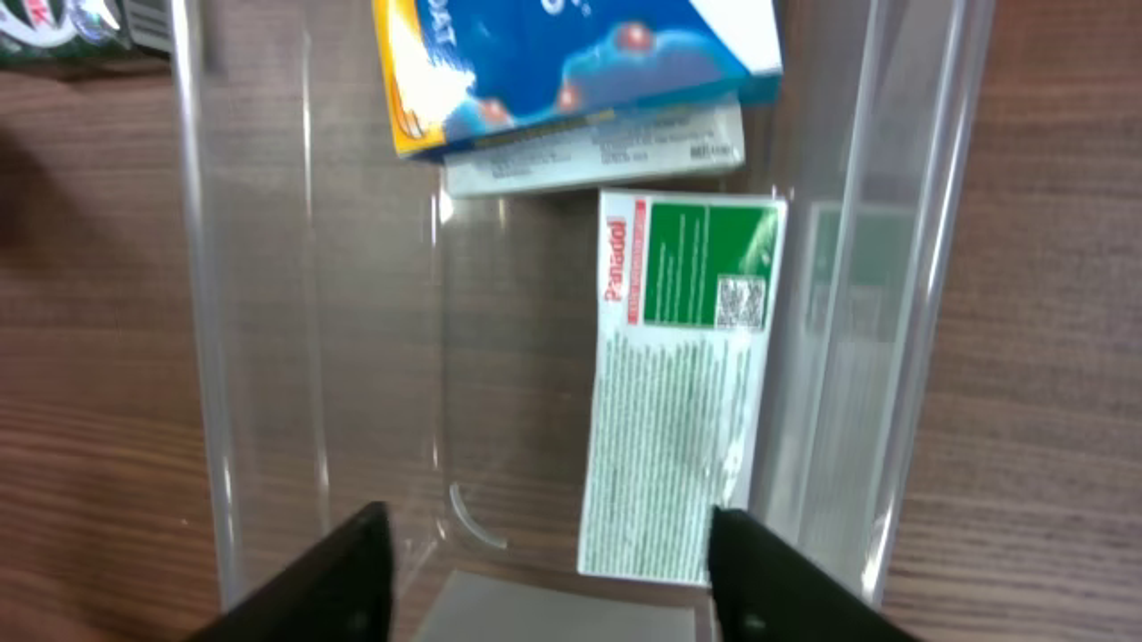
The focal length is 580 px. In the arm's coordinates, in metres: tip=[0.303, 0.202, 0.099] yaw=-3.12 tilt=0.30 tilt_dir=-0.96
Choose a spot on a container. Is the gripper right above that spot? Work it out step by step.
Container: pixel (395, 296)
Spot straight below the gripper: (622, 363)
Offset right in the image ≈ -0.085 m
Offset up in the image ≈ 0.020 m
Image right, in the arm's axes = (cos(yaw), sin(yaw)) = (cos(-3.12), sin(-3.12)) = (-1.000, -0.022)
Image up, in the arm's axes = (-sin(yaw), cos(yaw)) = (0.022, -1.000)
Move = offset right · image right + offset up · image up = -0.085 · (-1.000, -0.022) + 0.020 · (0.022, -1.000) = (0.085, -0.018) m
New position = tip + move = (0.303, 0.202) + (0.085, -0.018) = (0.388, 0.184) m
Distance to move = √(0.085² + (-0.018)²) = 0.087 m
Lined up (within 0.02 m)? 0.087 ≥ 0.02, so no
